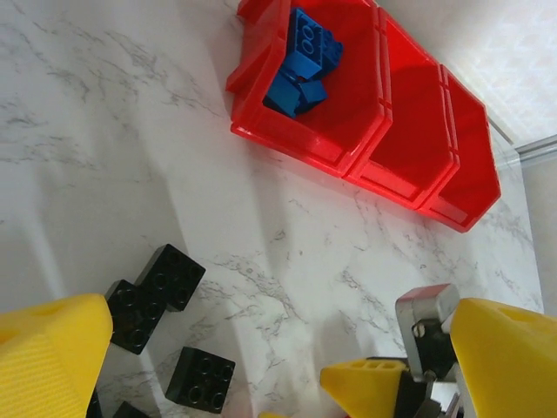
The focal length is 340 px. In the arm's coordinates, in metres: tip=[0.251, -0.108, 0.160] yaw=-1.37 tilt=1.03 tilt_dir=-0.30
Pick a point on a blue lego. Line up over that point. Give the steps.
Blue lego: at (312, 91)
Where the gripper would land: (136, 317)
Gap right in the picture ≈ 0.124 m
Gap up in the picture ≈ 0.204 m
Picture right, in the arm's axes = (cos(yaw), sin(yaw)) = (cos(-1.37), sin(-1.37)) = (0.199, -0.980)
Picture up, in the arm's axes = (-sin(yaw), cos(yaw)) = (0.980, 0.199)
Move = gap right × picture right + gap up × picture up = 0.124 × (0.199, -0.980) + 0.204 × (0.980, 0.199) = (0.225, -0.081) m
New position = tip + move = (0.251, -0.108) + (0.225, -0.081) = (0.476, -0.189) m
Distance to move = √(0.225² + (-0.081)²) = 0.239 m
Lined up to begin with (within 0.02 m)? 0.239 ≥ 0.02, so no
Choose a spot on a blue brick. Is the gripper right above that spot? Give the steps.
Blue brick: at (305, 45)
Where the gripper would land: (136, 317)
Gap right in the picture ≈ 0.099 m
Gap up in the picture ≈ 0.229 m
Picture right, in the arm's axes = (cos(yaw), sin(yaw)) = (cos(-1.37), sin(-1.37)) = (0.199, -0.980)
Picture up, in the arm's axes = (-sin(yaw), cos(yaw)) = (0.980, 0.199)
Move = gap right × picture right + gap up × picture up = 0.099 × (0.199, -0.980) + 0.229 × (0.980, 0.199) = (0.244, -0.051) m
New position = tip + move = (0.251, -0.108) + (0.244, -0.051) = (0.495, -0.159) m
Distance to move = √(0.244² + (-0.051)²) = 0.249 m
Lined up (within 0.02 m)? 0.249 ≥ 0.02, so no
